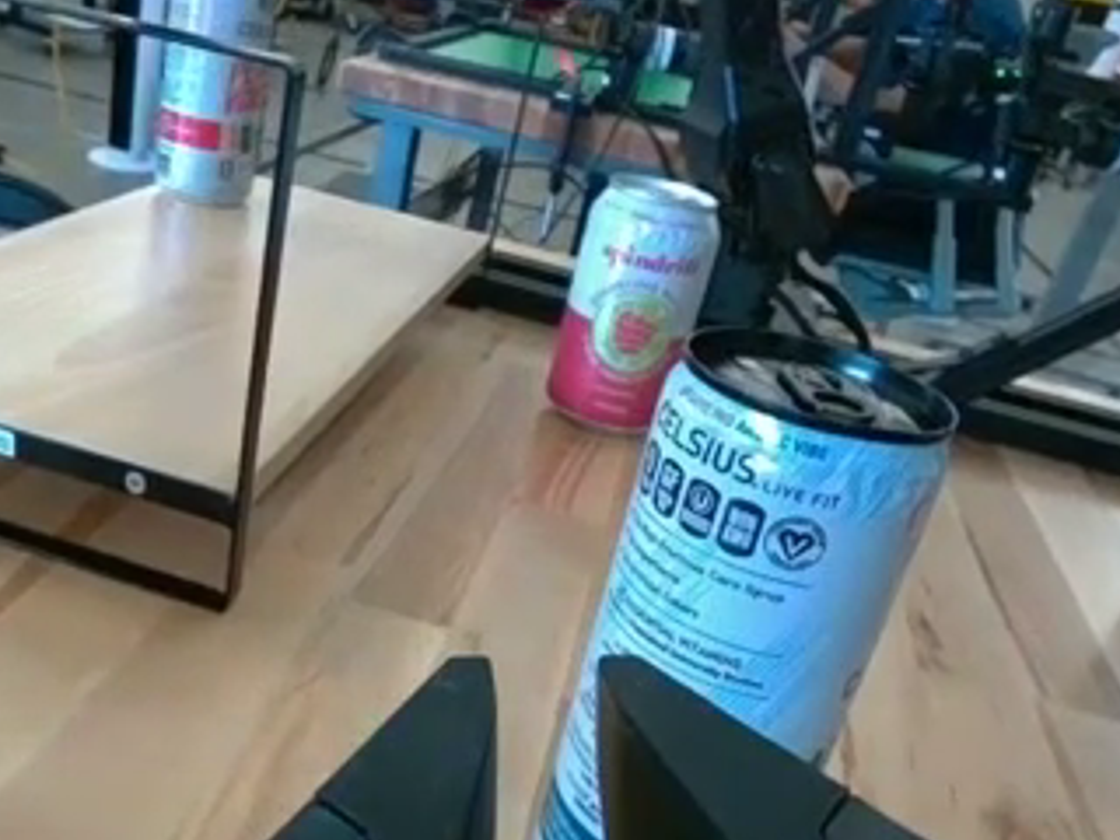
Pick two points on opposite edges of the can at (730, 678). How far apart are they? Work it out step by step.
Real span ≈ 5.3 cm
Edges: (597, 625), (840, 723)
Span in pixels = √((840 - 597)² + (723 - 625)²) = 262 px
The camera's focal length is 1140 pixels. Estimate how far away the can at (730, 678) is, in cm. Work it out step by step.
Depth = focal length · real span / span in pixels = 1140 · 5.3 / 262 = 23.1 cm
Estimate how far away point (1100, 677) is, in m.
0.475
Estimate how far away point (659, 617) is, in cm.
22.6
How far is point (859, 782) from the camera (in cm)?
37.8
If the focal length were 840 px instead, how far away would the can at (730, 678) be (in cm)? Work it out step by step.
Depth = focal length · real span / span in pixels = 840 · 5.3 / 262 = 17.0 cm
